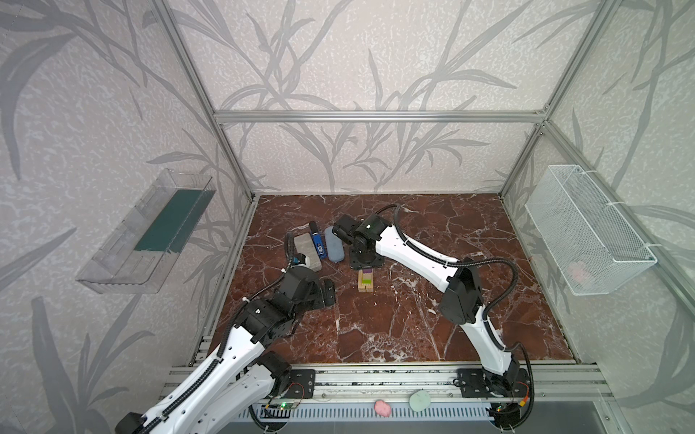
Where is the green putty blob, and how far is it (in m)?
(420, 401), 0.705 m
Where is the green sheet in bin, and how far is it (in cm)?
(176, 222), 65.7 cm
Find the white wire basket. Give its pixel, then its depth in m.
(604, 259), 0.613 m
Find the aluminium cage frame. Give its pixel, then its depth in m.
(683, 277), 0.562 m
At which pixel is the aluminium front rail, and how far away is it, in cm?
(390, 384), 76.6 cm
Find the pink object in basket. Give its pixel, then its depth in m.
(576, 268), 0.771 m
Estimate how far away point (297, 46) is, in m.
0.814
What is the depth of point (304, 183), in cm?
124.8
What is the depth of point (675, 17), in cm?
59.1
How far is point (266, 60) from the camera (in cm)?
84.3
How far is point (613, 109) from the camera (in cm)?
73.6
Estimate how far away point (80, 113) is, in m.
0.536
